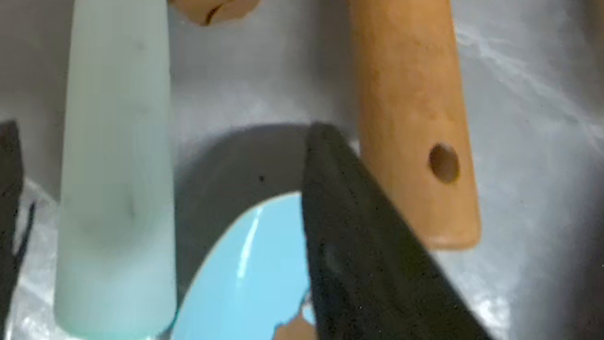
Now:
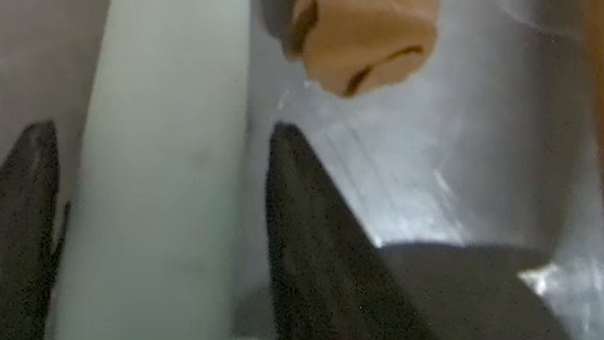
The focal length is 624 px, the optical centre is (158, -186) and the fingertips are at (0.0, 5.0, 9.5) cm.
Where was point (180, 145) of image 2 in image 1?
[128, 39]
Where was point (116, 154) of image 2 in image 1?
[89, 46]
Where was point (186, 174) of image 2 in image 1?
[133, 55]
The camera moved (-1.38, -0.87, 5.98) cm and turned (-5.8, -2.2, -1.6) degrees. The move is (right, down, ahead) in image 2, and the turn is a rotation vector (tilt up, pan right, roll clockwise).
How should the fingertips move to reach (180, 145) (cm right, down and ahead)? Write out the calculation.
Match in image 1: (128, 39)
Lens distortion: small
Corrected for the turn = (128, 39) rotated by (5.8, 2.2, 1.6) degrees = (147, -31)
Shift in y = -31 - 145 = -176 px
Pixels from centre = -31 - (-186) = 155 px
Depth = (focal length * move down - pixels from centre * move ahead) / shift = (624 * (-0.87) - 155 * 5.98) / (-176) = (-542.88 - 926.9) / (-176) = -1469.78 / (-176) = 8.4 cm
Right of the camera ≈ 0.3 cm
Down from the camera ≈ 4.2 cm
From the fingertips = (right, down, depth) - fingertips = (0.3, 4.2, 8.4) - (0.0, 5.0, 9.5) = (0.3, -0.8, -1.1) cm
Would the fingertips close on that exact spot? maybe
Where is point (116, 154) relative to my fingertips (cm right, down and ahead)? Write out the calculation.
Match in image 1: (89, 46)
Lens distortion: small
Corrected for the turn = (89, 46) rotated by (5.8, 2.2, 1.6) degrees = (110, -26)
Shift in y = -26 - 154 = -180 px
Pixels from centre = -26 - (-186) = 160 px
Depth = (focal length * move down - pixels from centre * move ahead) / shift = (624 * (-0.87) - 160 * 5.98) / (-180) = (-542.88 - 956.8) / (-180) = -1499.68 / (-180) = 8.3 cm
Right of the camera ≈ -0.6 cm
Down from the camera ≈ 4.3 cm
From the fingertips = (right, down, depth) - fingertips = (-0.6, 4.3, 8.3) - (0.0, 5.0, 9.5) = (-0.6, -0.7, -1.2) cm
Would the fingertips close on that exact spot? maybe
